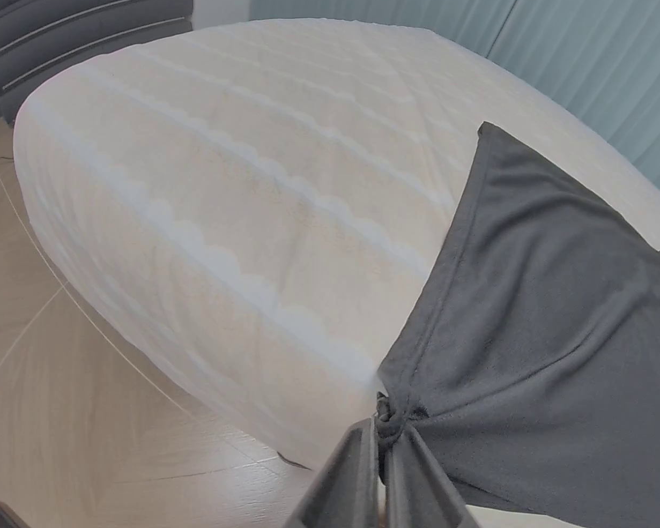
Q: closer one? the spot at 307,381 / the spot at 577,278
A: the spot at 307,381
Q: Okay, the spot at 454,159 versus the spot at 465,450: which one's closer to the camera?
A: the spot at 465,450
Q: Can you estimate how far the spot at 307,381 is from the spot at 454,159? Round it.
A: 10 inches
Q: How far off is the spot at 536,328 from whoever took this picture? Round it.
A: 6 inches
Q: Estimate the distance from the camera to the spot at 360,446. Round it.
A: 3 inches
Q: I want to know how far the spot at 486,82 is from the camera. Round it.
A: 21 inches
